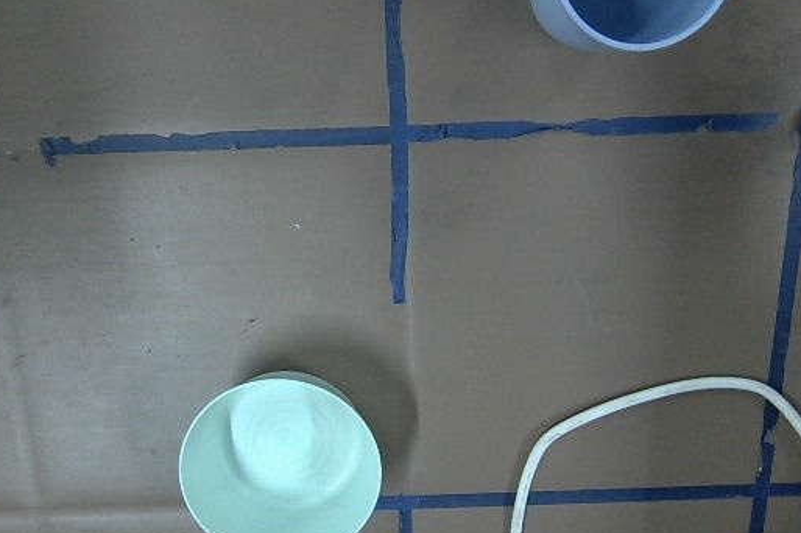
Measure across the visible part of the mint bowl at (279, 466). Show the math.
True size ≈ 11.5 cm
Edges: (203, 529), (357, 413)
Size in pixels = √((357 − 203)² + (529 − 413)²) = 193 px
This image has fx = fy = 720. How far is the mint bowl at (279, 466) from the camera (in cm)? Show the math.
Distance = focal length × true size / size in pixels = 720 × 11.5 / 193 = 42.9 cm
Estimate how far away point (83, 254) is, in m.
0.434
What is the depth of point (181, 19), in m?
0.399
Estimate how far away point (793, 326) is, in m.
0.449
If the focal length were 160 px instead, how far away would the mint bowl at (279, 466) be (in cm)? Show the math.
Distance = focal length × true size / size in pixels = 160 × 11.5 / 193 = 9.5 cm
